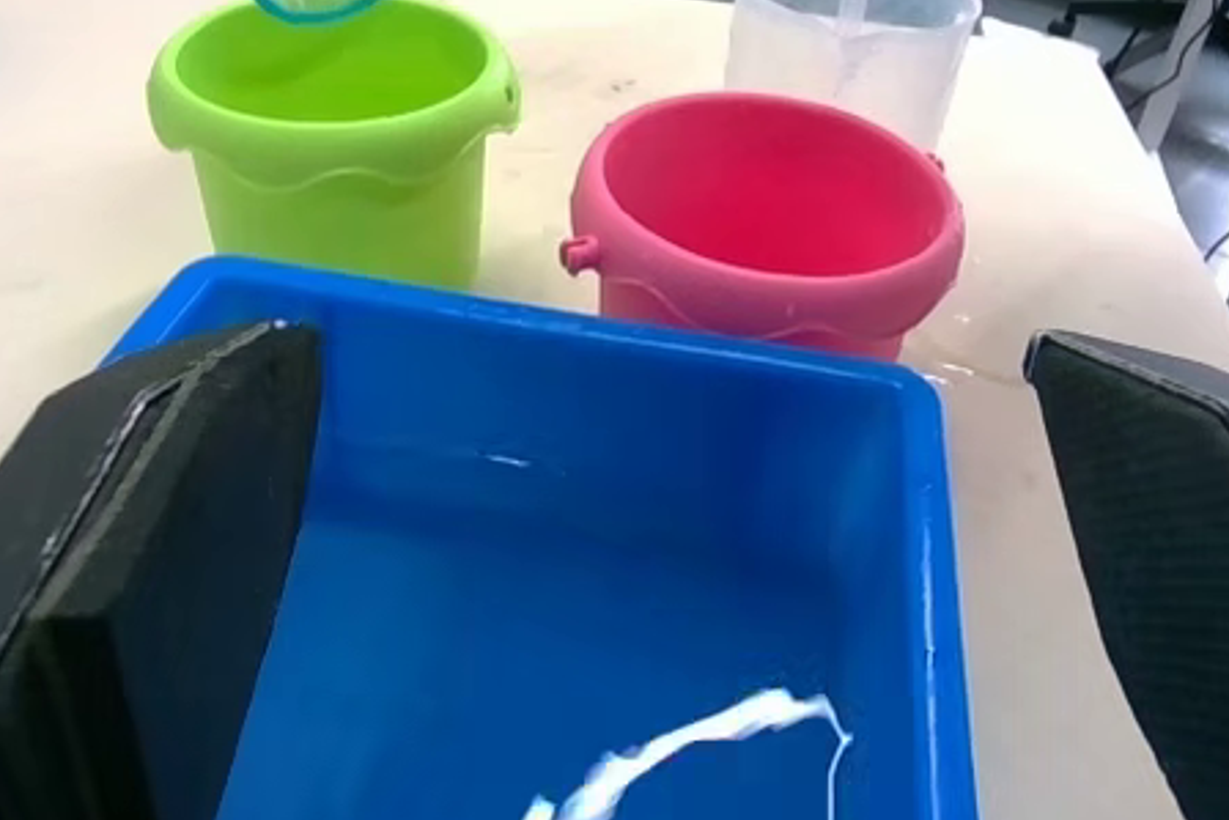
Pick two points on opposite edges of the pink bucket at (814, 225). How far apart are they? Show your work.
Physical size: about 10.4 cm
Edge pixels: (576, 188), (961, 248)
Size in pixels = sqrt((961 - 576)^2 + (248 - 188)^2) = 390 px
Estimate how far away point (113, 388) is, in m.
0.071
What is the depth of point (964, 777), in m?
0.177
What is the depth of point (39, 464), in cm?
6.3
